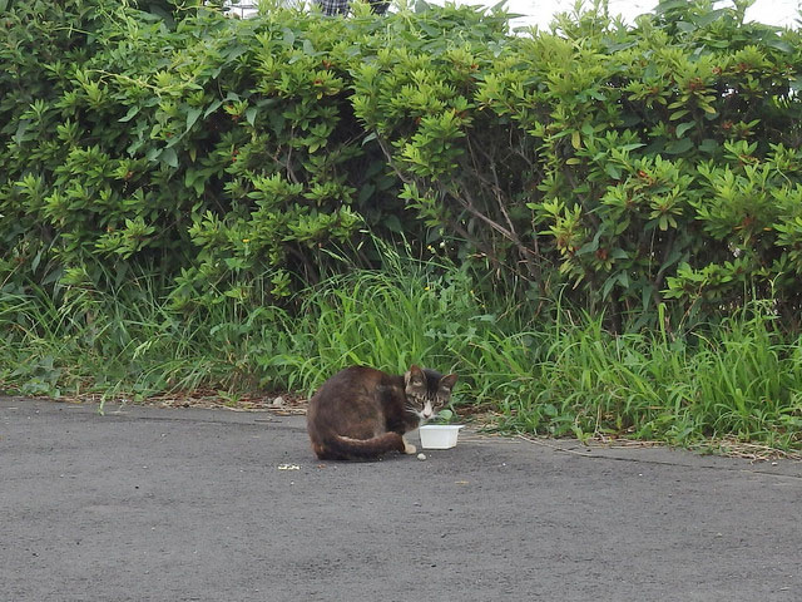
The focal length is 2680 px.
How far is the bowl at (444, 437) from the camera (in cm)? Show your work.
Edge pixels: (419, 436), (458, 436)
Real size ≈ 9.8 cm
Size in the image = 458 − 419 = 39 px
Distance from the camera = focal length × real size / size in the image = 2680 × 9.8 / 39 = 673.4 cm
